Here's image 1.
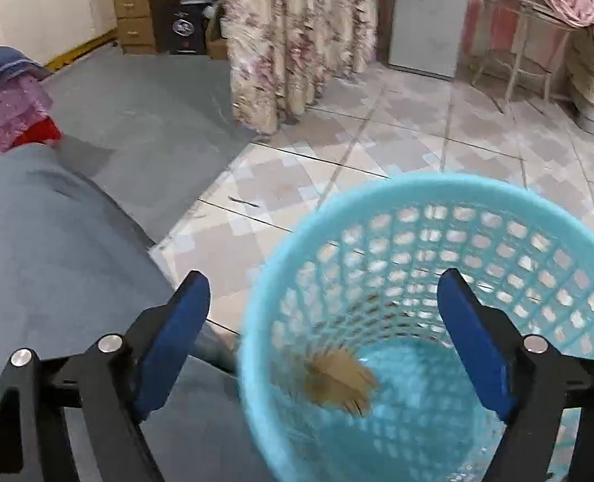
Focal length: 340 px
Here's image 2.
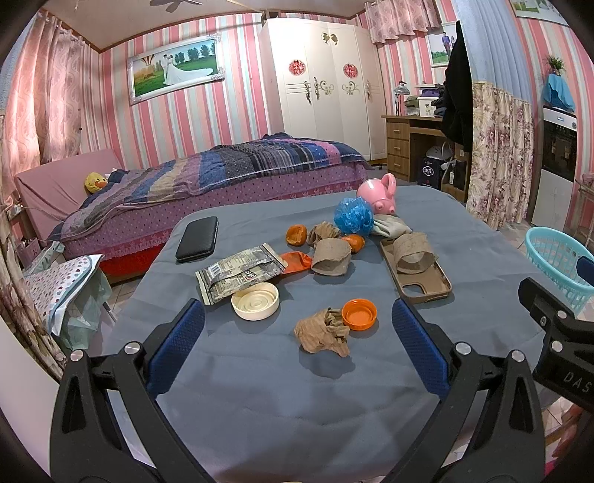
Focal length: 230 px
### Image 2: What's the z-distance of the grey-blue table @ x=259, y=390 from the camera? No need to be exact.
18 centimetres

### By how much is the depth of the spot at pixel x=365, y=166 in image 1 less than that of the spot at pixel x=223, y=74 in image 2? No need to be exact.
138 centimetres

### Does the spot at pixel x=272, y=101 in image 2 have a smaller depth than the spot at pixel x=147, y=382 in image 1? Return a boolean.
False

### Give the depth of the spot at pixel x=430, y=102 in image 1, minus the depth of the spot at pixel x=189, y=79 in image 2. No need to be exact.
-97 centimetres

